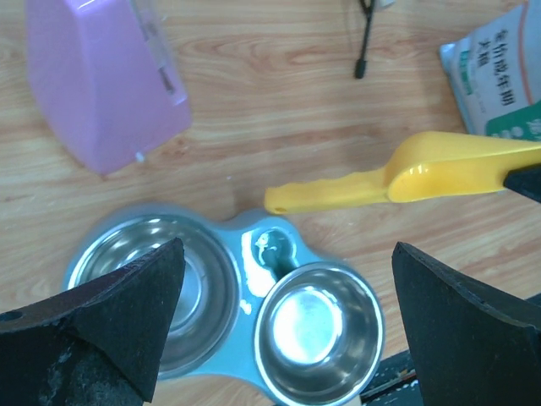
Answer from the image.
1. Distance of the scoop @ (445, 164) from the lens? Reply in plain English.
It's roughly 0.256 m from the lens.
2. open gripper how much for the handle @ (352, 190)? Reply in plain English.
About 0.025 m across.
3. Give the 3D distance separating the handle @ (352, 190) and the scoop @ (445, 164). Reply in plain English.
Around 0.071 m, point to point.
